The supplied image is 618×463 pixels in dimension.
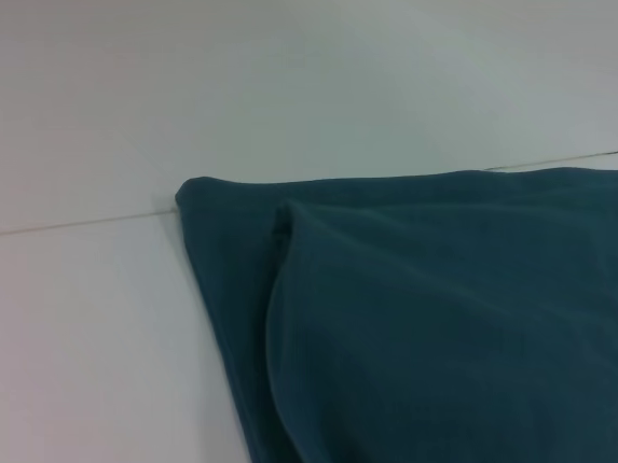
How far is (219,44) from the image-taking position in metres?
0.512

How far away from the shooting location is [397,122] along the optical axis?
0.452 m

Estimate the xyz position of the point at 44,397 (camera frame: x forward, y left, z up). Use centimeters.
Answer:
(23.7, 9.4, -6.0)

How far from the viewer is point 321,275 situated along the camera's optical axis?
0.300m

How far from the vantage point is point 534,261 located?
0.339 m

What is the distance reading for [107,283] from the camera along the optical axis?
286 mm

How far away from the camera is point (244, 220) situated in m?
0.334

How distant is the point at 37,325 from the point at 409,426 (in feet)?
0.493

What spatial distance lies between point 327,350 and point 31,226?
0.501 feet

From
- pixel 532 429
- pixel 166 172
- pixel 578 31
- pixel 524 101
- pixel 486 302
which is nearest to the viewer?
pixel 532 429

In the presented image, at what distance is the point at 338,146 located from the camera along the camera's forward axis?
1.353 feet

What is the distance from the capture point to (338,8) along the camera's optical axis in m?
0.625

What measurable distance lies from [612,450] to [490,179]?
0.192 metres

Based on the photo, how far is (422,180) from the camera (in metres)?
0.392

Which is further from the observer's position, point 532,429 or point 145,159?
point 145,159

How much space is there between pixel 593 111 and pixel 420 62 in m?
0.141

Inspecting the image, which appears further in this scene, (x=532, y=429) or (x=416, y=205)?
(x=416, y=205)

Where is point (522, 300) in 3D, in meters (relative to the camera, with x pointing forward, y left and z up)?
(0.312, -0.101, -0.033)

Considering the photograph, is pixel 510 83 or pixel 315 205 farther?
pixel 510 83

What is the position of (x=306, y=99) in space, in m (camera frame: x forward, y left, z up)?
(0.459, 0.001, 0.092)

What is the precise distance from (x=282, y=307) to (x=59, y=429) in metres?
0.099

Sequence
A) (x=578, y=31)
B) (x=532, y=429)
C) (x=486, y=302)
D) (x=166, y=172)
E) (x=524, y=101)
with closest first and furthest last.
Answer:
(x=532, y=429)
(x=486, y=302)
(x=166, y=172)
(x=524, y=101)
(x=578, y=31)

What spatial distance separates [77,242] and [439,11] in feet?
1.590
